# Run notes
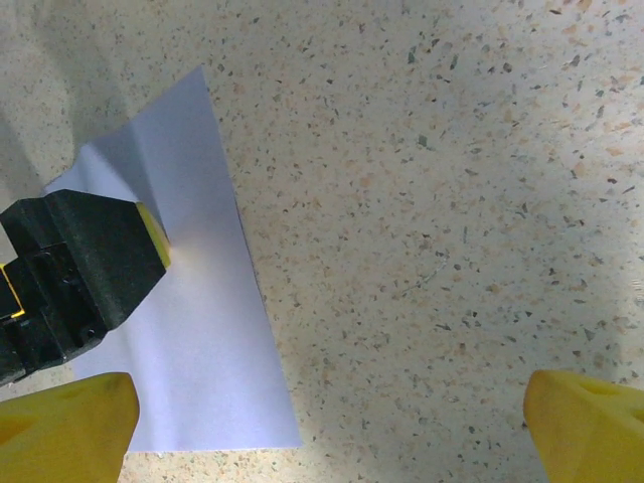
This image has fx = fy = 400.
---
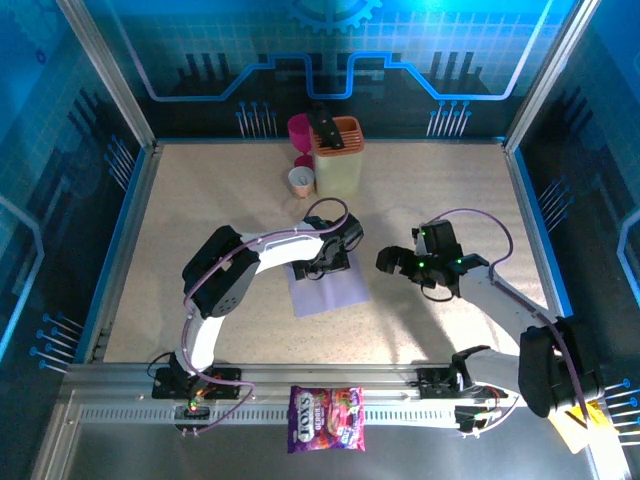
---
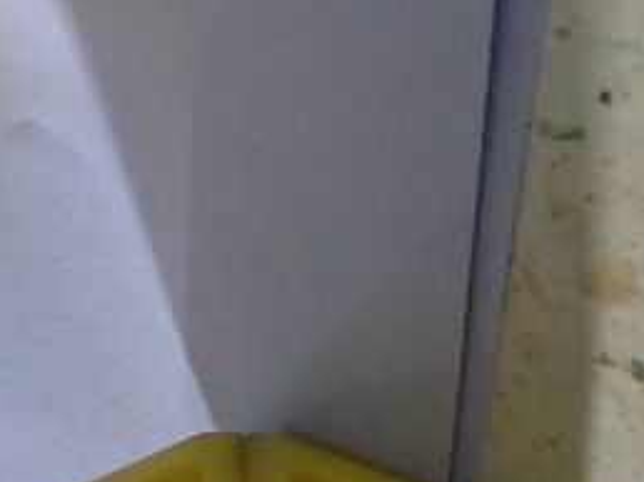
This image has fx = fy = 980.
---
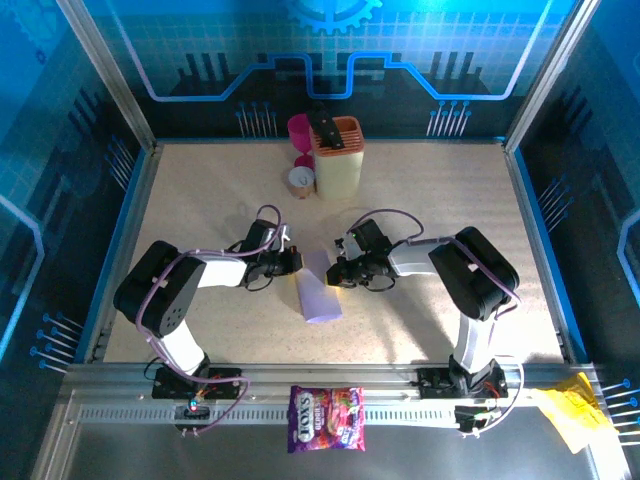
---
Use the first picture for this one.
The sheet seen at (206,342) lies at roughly 21.0 centimetres from the camera.
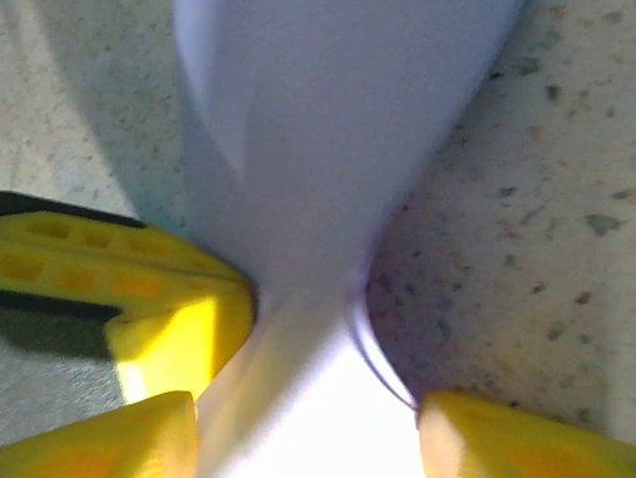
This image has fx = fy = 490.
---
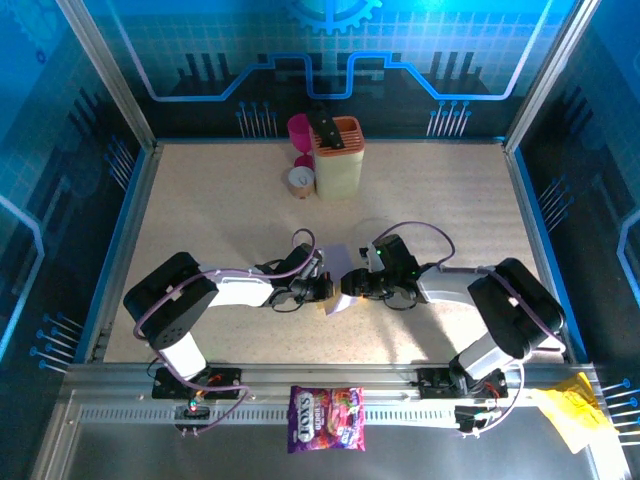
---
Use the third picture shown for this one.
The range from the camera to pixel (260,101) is 8.2 centimetres.
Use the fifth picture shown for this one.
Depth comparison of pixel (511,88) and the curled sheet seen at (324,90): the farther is the curled sheet seen at (324,90).
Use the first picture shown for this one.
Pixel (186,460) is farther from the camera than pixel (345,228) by 6.1 centimetres.
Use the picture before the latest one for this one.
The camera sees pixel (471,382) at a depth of 9.0 centimetres.
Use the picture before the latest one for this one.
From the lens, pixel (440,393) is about 8.7 centimetres away.
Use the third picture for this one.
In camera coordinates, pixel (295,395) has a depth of 9.0 centimetres.
